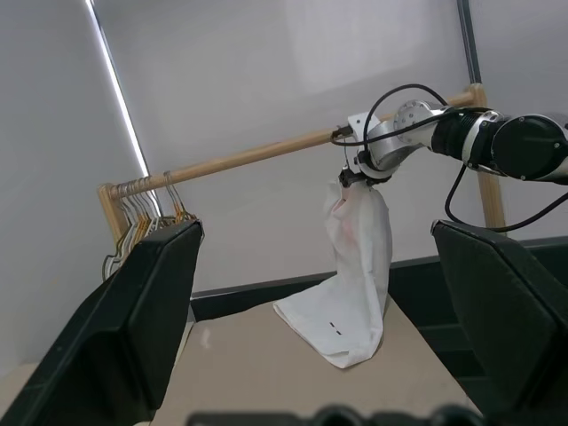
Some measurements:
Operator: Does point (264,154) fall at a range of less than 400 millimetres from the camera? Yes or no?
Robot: No.
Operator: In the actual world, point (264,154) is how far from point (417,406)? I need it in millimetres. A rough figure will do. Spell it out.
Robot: Five hundred eleven millimetres.
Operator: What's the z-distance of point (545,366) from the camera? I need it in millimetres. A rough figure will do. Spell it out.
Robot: Sixty-three millimetres.
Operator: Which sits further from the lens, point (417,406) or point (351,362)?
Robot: Point (351,362).
